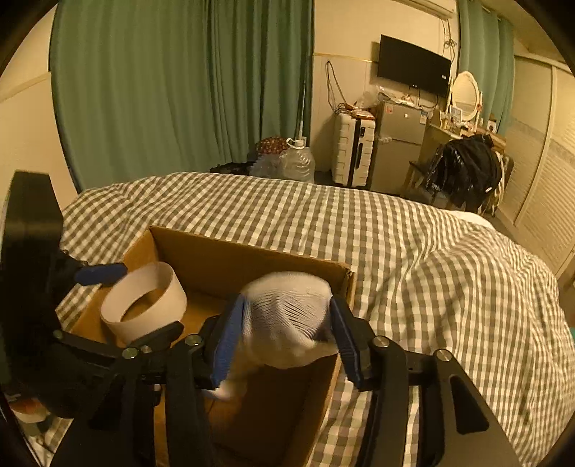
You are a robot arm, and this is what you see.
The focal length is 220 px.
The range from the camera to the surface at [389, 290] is 24.5 centimetres.
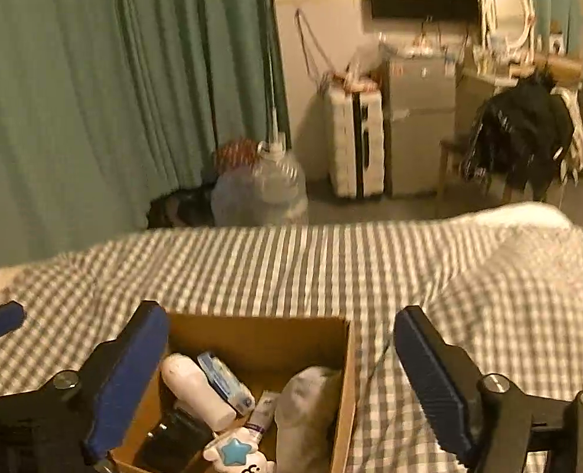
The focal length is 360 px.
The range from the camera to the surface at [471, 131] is 124.9 centimetres.
